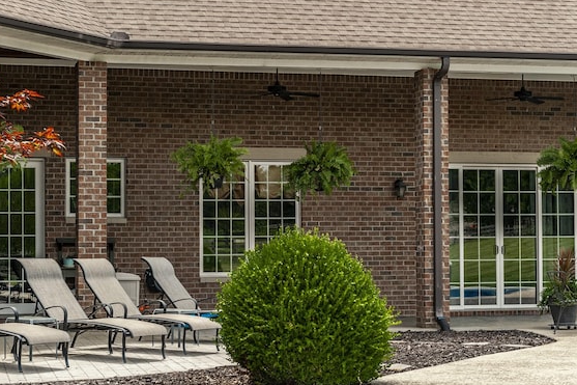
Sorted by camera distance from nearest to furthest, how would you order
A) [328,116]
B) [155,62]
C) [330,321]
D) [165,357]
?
[330,321] < [165,357] < [155,62] < [328,116]

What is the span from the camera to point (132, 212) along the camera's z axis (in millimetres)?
15890

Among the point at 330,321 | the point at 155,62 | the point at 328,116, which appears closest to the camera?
the point at 330,321

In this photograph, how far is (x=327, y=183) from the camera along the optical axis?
1469cm

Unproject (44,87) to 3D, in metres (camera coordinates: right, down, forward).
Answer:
(-3.35, -1.44, 15.49)

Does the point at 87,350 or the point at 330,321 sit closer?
the point at 330,321

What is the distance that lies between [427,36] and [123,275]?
498 cm

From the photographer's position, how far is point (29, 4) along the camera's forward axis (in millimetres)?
12685

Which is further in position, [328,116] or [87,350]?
[328,116]

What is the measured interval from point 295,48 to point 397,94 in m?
3.50

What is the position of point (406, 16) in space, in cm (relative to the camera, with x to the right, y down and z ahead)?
(157, -234, 1506)

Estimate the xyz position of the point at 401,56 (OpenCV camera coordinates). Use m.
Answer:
(1.40, -1.68, 14.03)

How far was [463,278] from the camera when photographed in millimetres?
17151

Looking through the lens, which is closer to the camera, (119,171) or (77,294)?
(77,294)

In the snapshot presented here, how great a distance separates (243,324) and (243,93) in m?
7.71

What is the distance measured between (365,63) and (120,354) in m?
4.95

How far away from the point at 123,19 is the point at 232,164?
225cm

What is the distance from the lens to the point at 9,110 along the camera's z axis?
15.4 meters

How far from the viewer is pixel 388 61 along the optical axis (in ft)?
46.7

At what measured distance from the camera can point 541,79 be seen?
16.4 m

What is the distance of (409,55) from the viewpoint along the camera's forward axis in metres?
14.0

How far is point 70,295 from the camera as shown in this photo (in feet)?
39.8

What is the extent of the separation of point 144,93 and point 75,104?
100 centimetres
